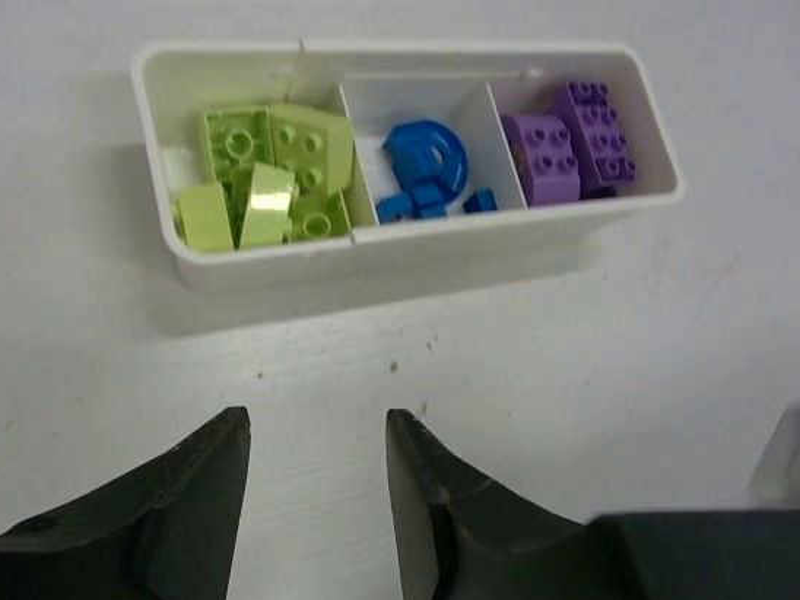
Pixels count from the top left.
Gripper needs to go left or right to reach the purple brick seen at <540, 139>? right
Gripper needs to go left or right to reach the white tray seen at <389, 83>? right
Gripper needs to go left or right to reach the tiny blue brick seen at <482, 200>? right
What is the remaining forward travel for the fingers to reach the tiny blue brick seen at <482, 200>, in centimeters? approximately 18.4 cm
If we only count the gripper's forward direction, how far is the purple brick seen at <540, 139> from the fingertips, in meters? approximately 0.200 m
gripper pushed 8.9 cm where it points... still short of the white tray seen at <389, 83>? yes
